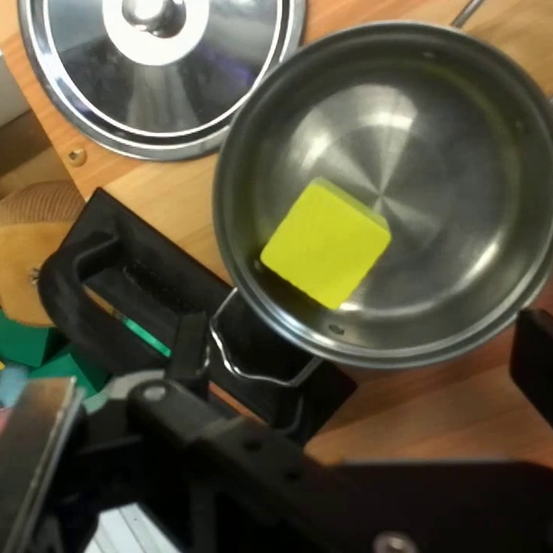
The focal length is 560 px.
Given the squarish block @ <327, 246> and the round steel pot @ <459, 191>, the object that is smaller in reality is the squarish block.
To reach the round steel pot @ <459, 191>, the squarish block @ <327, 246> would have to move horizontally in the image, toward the right.
